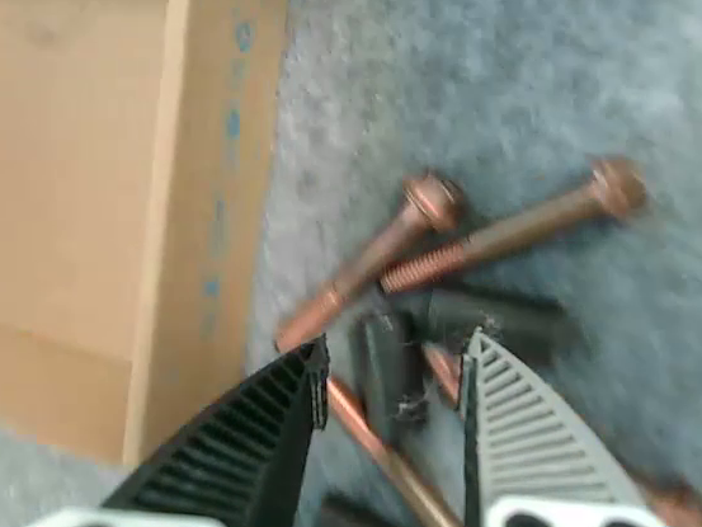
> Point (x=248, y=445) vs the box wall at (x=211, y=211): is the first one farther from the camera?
No
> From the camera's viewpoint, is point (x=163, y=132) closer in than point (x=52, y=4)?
Yes
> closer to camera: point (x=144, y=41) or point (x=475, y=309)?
point (x=475, y=309)
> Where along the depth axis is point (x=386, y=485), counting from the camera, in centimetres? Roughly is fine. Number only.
18
